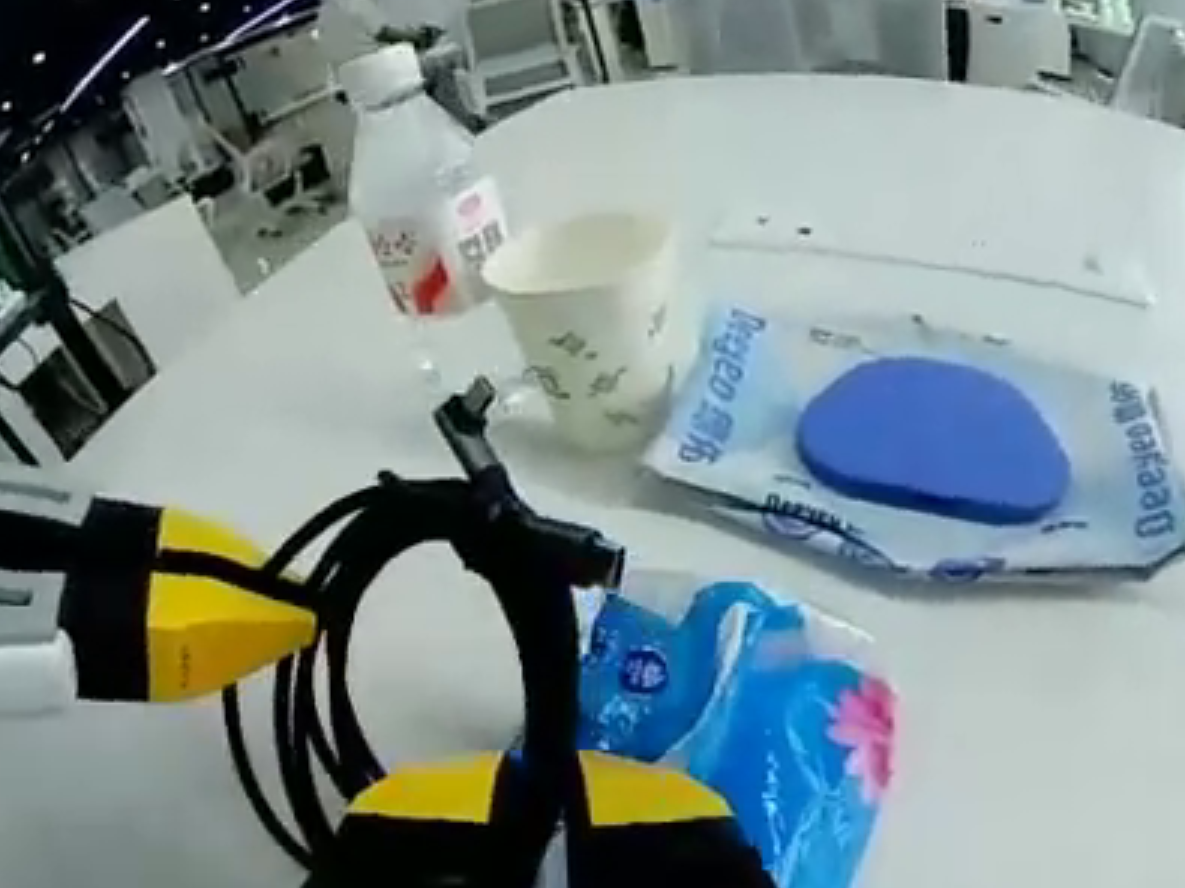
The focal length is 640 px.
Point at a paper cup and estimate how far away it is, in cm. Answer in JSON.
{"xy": [598, 343], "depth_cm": 23.3}
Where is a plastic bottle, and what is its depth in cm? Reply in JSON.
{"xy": [430, 214], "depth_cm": 24.3}
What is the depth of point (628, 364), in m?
0.240
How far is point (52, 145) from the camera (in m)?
3.727
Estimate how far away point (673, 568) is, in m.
0.222
